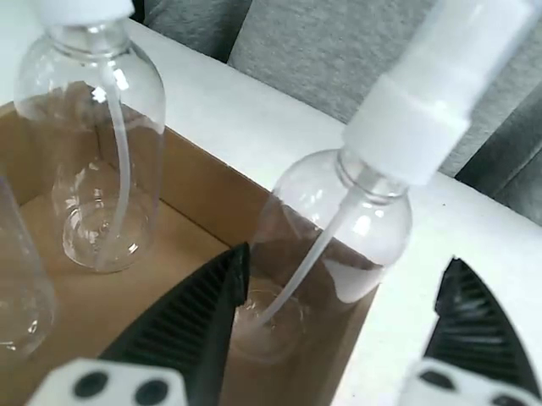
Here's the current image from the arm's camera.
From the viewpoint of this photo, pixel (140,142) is 12.6cm away.
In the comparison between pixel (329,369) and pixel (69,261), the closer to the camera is pixel (329,369).
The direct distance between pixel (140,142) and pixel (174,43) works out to 20.9cm.
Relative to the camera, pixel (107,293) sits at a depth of 16.6cm.
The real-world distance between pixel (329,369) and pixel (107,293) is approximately 10.1cm.
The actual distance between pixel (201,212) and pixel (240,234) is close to 2.4cm.
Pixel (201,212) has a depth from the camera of 19.2cm.
